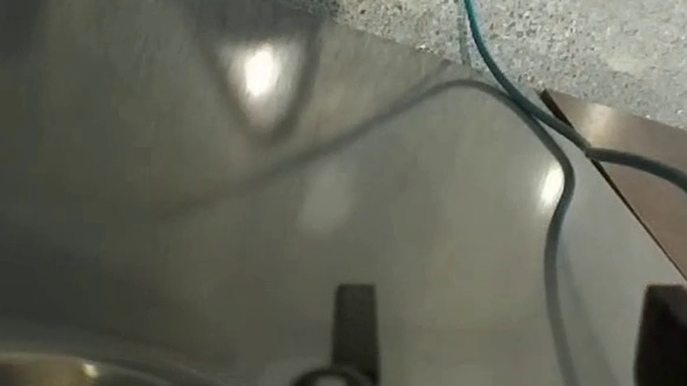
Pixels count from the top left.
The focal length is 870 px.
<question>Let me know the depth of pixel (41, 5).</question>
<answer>Its depth is about 58.8 cm.</answer>
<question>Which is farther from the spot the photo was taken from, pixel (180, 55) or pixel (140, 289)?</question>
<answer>Pixel (180, 55) is the more distant one.</answer>
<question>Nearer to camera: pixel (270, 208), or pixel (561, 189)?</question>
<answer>Going with pixel (270, 208).</answer>
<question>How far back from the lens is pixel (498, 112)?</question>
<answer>The depth is 72.5 cm.</answer>
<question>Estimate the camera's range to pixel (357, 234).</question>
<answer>The camera is 42.1 cm from pixel (357, 234).</answer>
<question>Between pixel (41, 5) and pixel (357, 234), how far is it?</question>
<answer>~30.2 cm</answer>
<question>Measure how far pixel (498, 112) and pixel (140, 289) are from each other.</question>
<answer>roughly 46.8 cm</answer>
